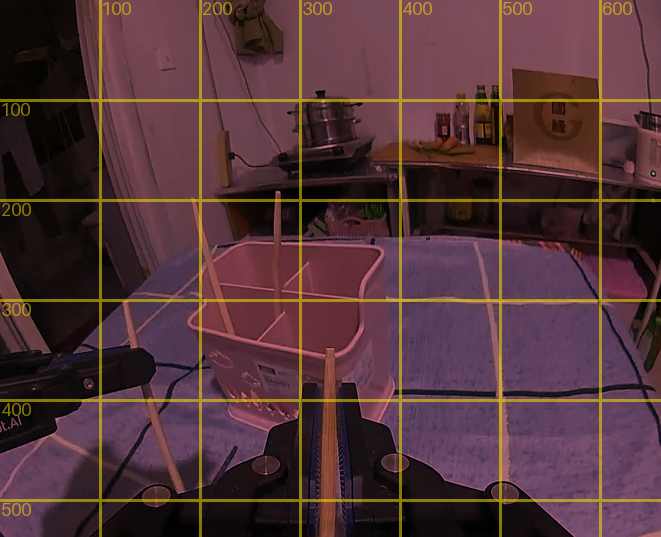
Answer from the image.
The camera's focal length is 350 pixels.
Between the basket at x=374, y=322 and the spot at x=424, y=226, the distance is 129.4cm.
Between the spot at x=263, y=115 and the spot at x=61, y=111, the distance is 209.2cm.
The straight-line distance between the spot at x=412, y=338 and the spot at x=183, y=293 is 38.1cm.
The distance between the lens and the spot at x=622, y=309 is 96.1cm.
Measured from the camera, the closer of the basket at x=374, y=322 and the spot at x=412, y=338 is the basket at x=374, y=322.
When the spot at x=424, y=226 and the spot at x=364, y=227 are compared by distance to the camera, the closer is the spot at x=364, y=227.
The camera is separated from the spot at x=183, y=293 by 55.2cm.
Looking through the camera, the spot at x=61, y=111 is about 212.1cm away.
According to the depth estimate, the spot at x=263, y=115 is 161.4cm from the camera.
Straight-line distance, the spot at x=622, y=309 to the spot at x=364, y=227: 103.2cm.
